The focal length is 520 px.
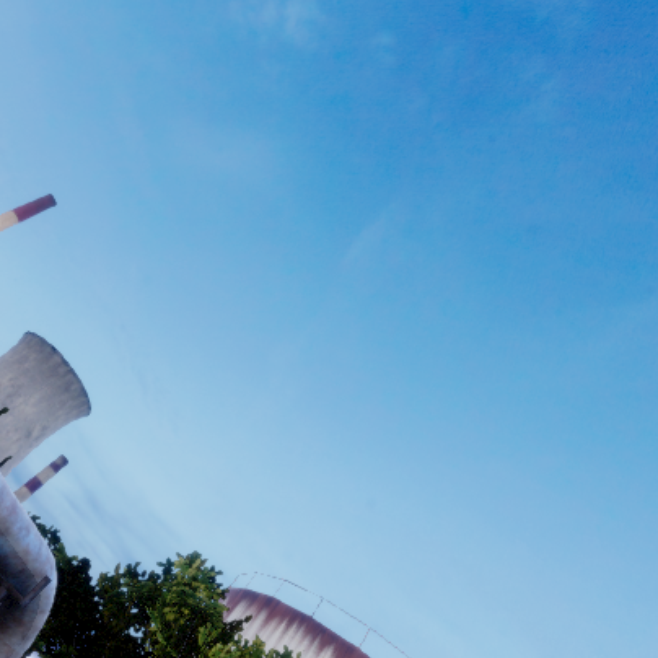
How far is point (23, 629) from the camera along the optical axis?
589cm

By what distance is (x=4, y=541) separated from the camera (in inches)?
212

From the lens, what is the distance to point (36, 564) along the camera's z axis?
582cm

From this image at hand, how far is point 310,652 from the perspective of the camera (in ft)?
227

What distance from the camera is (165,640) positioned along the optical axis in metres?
11.6

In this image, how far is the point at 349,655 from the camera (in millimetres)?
68844

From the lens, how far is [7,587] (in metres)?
5.71

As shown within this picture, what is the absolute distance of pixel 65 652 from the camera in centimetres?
1171
